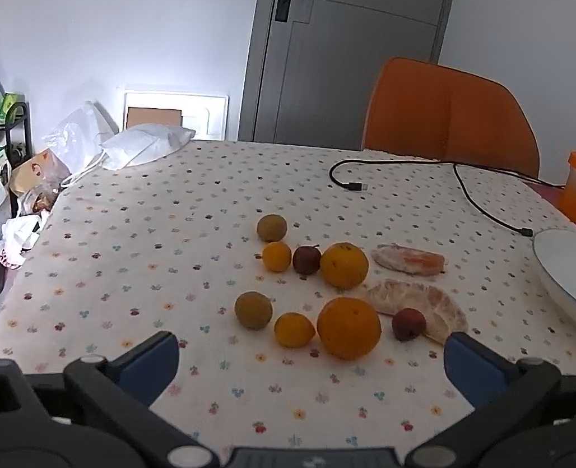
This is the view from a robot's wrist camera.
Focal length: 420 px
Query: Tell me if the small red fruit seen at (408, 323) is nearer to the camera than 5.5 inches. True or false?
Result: false
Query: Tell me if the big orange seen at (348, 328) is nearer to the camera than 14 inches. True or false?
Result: true
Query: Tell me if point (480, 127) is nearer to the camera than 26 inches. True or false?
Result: false
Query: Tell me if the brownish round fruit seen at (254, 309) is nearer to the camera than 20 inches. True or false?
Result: true
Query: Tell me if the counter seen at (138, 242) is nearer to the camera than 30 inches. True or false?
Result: true
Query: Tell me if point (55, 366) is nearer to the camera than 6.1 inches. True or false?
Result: false
